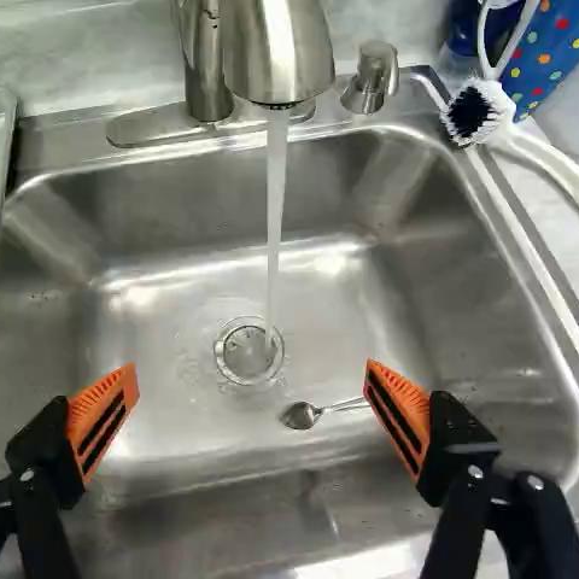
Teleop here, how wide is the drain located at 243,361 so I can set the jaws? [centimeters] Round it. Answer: Around 11 centimetres.
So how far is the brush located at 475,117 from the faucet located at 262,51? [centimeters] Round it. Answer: Around 31 centimetres.
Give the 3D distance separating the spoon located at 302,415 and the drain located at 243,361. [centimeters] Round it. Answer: Around 12 centimetres.
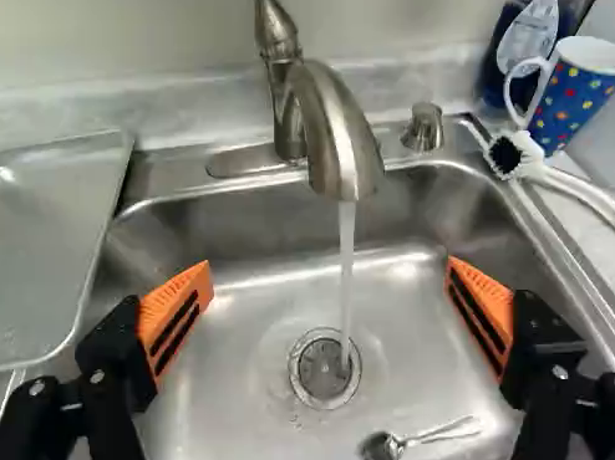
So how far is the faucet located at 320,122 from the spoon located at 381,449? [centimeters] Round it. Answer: Around 45 centimetres.
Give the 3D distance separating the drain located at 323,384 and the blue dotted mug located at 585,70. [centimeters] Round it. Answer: Around 54 centimetres.
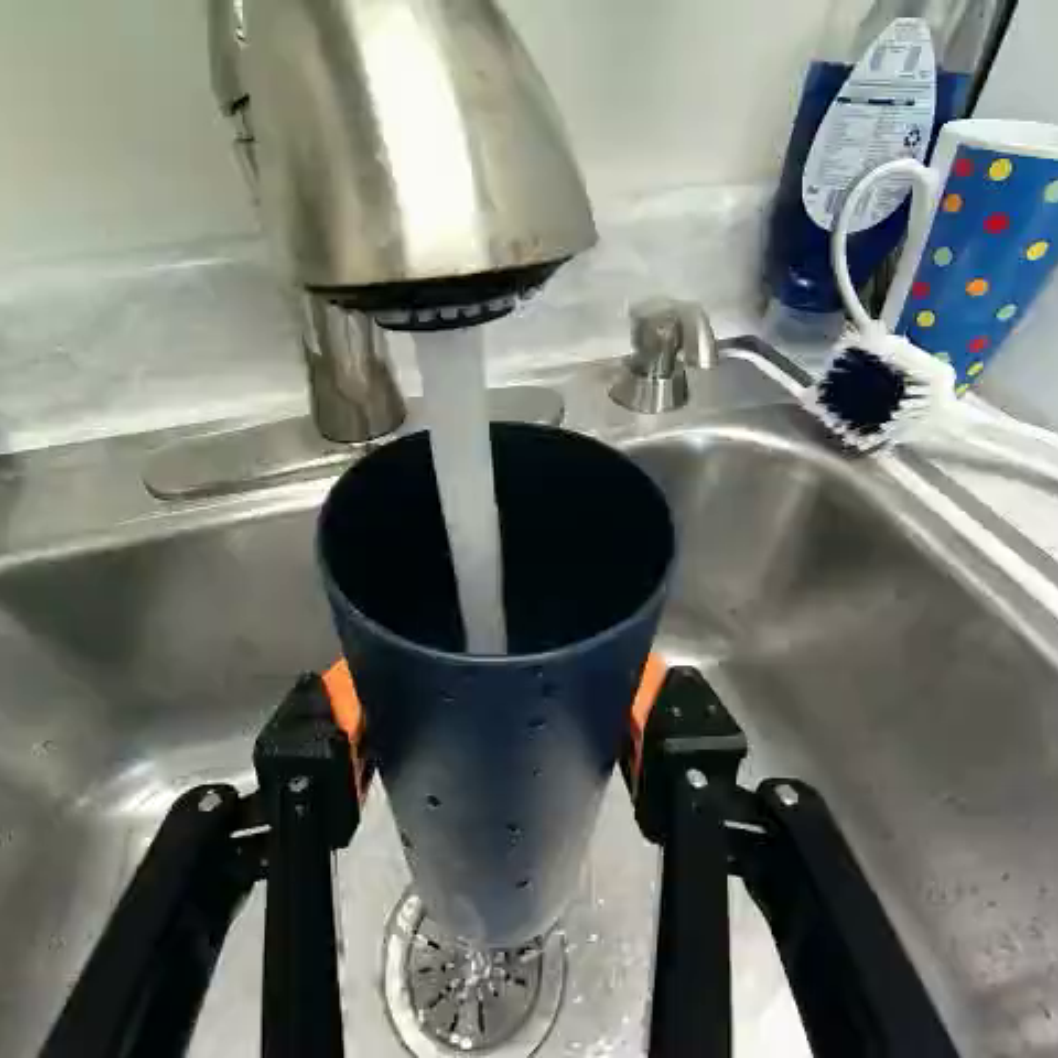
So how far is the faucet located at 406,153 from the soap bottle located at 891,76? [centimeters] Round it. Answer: Around 38 centimetres.
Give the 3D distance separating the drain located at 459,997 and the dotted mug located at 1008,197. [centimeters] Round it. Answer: Around 53 centimetres.
